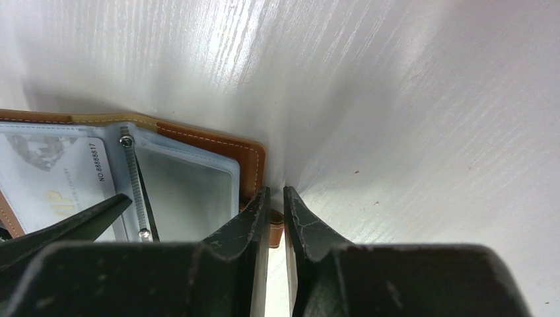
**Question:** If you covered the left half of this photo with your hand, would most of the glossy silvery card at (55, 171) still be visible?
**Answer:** no

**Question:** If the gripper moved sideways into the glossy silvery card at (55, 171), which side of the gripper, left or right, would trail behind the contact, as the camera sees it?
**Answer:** right

